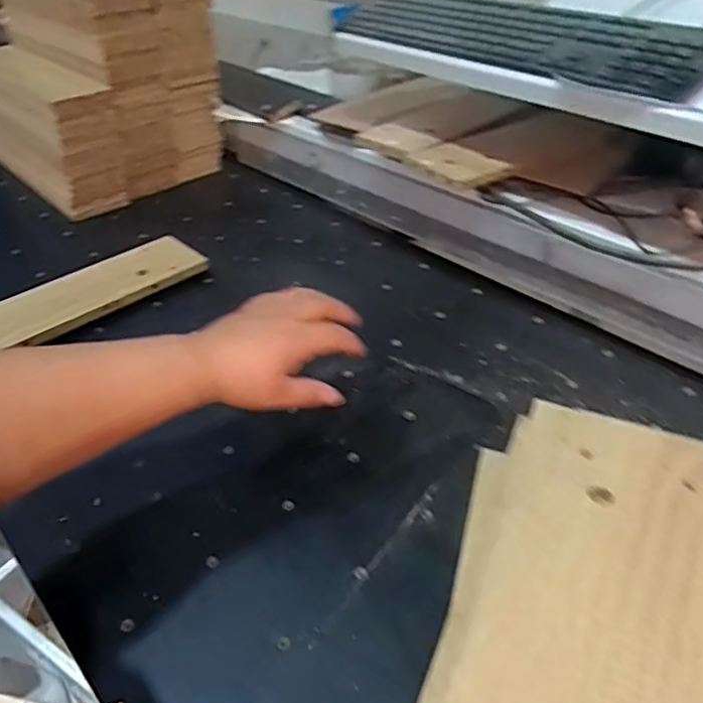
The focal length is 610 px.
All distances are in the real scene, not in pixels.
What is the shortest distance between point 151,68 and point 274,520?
0.766 m

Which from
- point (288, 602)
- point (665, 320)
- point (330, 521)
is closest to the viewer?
point (288, 602)

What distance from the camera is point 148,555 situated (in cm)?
45.9

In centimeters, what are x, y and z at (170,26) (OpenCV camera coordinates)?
(-28.1, -50.2, 91.7)

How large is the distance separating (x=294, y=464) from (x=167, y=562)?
0.435 ft

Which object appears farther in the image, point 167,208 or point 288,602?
point 167,208

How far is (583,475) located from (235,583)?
0.255 metres

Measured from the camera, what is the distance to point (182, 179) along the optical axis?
3.370 feet

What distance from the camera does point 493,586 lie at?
366 millimetres

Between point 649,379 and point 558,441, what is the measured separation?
0.237 metres

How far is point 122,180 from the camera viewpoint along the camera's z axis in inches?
37.18

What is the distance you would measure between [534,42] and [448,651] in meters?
0.582

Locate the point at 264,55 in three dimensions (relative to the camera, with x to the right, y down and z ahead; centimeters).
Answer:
(-18.5, -61.7, 125.4)

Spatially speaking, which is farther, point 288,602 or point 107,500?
point 107,500

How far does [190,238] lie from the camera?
2.864 ft

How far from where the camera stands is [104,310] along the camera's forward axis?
70.2 centimetres

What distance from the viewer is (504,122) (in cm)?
79.2

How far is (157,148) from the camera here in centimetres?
96.8

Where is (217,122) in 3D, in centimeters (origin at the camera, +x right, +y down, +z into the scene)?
(-22.7, -38.4, 100.1)

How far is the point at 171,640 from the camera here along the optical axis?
1.340 feet

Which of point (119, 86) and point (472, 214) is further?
point (119, 86)

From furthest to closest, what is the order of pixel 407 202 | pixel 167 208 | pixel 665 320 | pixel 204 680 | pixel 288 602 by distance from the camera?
pixel 167 208, pixel 407 202, pixel 665 320, pixel 288 602, pixel 204 680

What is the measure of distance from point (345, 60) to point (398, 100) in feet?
0.801
